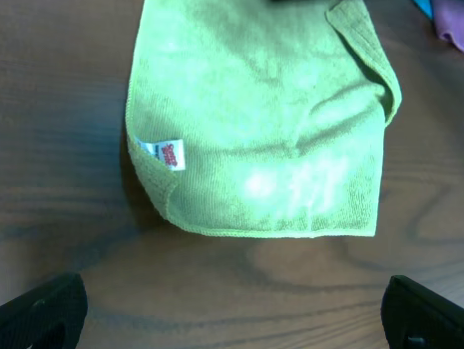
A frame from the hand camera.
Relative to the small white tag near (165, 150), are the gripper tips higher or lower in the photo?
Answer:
Lower.
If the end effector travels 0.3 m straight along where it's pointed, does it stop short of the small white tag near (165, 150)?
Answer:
No.
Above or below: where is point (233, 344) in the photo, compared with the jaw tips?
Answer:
Below.
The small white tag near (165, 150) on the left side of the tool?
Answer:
Yes.
